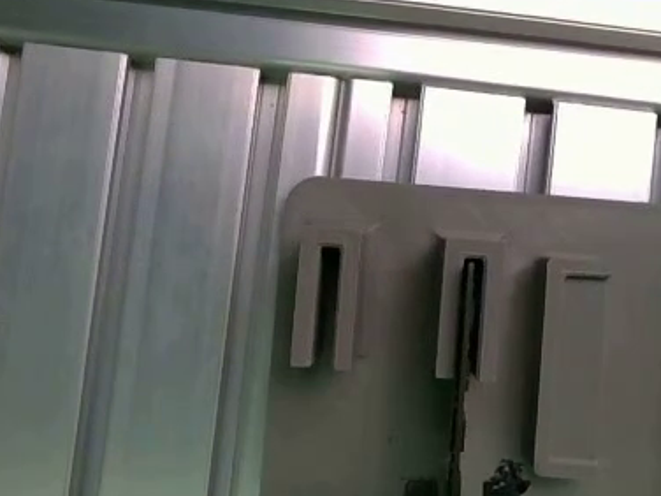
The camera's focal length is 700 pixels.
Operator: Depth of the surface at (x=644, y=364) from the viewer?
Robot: The distance from the camera to the surface at (x=644, y=364) is 7.5 inches.
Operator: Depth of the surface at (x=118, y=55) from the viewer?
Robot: The distance from the camera to the surface at (x=118, y=55) is 8.2 inches.
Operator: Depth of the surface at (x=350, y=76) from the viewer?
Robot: The distance from the camera to the surface at (x=350, y=76) is 8.0 inches.
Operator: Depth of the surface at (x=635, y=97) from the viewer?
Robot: The distance from the camera to the surface at (x=635, y=97) is 7.7 inches.
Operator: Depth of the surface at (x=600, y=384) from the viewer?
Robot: The distance from the camera to the surface at (x=600, y=384) is 7.3 inches.
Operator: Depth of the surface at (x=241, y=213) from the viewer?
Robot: The distance from the camera to the surface at (x=241, y=213) is 8.1 inches.
